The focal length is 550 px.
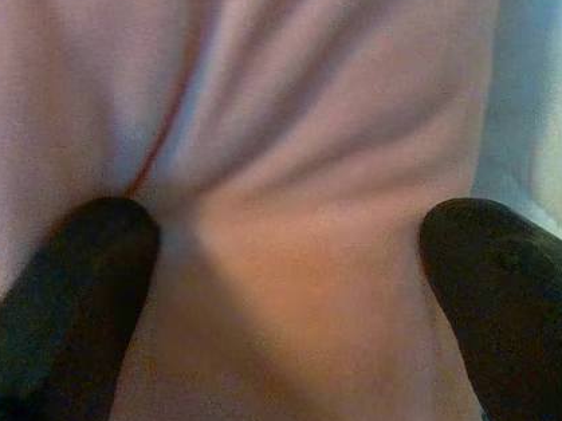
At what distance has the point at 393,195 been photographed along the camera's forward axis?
10.5cm

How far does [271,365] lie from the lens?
101mm

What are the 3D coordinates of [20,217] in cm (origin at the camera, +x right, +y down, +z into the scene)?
(-3.9, 0.1, 8.0)

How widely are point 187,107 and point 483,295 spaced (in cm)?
5.5

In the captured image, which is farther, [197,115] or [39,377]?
[197,115]

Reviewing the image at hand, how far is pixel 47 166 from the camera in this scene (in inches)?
3.15

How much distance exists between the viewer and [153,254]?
9.7 cm

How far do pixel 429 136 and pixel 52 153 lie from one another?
6.8 centimetres

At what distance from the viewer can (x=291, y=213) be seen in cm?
10.2

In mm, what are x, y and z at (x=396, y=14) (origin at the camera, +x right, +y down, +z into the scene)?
(20, -33, 91)

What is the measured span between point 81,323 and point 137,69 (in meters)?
0.04

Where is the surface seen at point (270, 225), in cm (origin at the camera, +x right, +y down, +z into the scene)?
(-0.2, 0.3, 10.2)

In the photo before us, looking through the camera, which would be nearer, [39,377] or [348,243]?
[39,377]

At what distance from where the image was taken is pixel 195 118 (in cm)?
8.7

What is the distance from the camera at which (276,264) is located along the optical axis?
0.10m

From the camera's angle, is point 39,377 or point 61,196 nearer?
point 39,377

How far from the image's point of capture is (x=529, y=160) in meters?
0.15

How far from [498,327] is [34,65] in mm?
76

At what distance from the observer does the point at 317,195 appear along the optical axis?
0.10 metres

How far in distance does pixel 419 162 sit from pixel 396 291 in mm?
25
